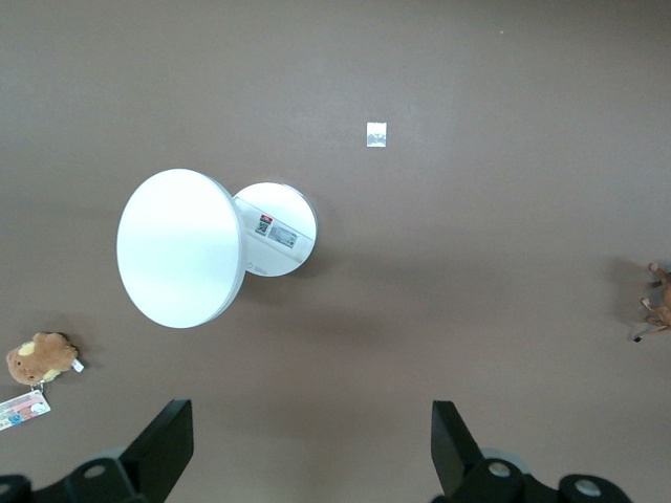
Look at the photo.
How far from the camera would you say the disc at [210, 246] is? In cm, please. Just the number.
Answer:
28.3
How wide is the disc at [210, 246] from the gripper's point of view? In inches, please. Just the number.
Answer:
3.7
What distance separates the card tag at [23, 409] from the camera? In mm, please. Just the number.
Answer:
584
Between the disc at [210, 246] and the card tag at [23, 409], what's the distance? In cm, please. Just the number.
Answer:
52.7
